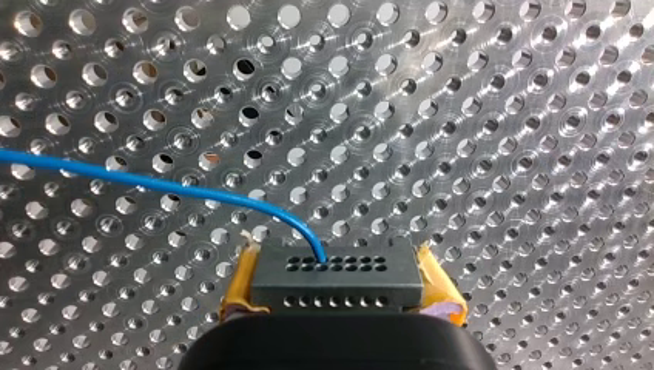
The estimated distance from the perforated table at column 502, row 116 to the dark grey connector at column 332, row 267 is 14 cm.
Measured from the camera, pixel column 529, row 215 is 24 cm away.
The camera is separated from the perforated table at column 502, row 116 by 22 cm.
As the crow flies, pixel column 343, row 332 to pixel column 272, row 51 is 14 cm.
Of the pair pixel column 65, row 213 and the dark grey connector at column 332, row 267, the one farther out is pixel column 65, row 213.
